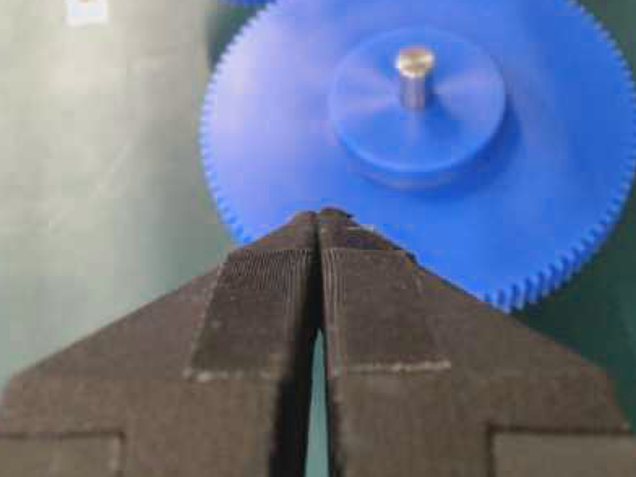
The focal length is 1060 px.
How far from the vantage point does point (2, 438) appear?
81mm

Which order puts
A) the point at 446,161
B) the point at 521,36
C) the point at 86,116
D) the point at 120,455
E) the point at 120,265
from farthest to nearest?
the point at 86,116 > the point at 120,265 > the point at 521,36 > the point at 446,161 > the point at 120,455

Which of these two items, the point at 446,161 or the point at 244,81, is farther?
the point at 244,81

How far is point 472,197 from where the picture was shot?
0.341 meters

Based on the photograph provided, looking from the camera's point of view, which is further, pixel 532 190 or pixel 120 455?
pixel 532 190

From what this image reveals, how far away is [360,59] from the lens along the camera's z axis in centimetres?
36.0

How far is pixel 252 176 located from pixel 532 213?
0.093m

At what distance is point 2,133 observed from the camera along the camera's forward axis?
1.427 ft

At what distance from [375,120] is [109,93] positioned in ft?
0.467

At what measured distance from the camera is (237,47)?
1.228 ft

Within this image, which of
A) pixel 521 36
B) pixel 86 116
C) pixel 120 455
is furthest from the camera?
pixel 86 116

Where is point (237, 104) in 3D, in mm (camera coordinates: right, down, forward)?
(-28, -46, 364)

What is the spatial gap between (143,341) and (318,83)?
0.274 meters

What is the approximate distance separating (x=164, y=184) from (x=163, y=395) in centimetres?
33.4

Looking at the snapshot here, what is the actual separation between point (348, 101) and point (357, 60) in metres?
0.017

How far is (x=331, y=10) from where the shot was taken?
14.89 inches

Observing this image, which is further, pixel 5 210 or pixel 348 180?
pixel 5 210

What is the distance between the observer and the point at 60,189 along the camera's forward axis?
41.9 centimetres

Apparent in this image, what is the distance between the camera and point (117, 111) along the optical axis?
43.5 cm

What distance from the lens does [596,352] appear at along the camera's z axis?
0.364 metres

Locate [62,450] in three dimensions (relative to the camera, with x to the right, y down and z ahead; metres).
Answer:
(-0.019, 0.016, 0.080)

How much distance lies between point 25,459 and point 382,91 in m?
0.284

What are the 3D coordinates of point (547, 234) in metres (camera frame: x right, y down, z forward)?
(0.072, -0.001, 0.331)
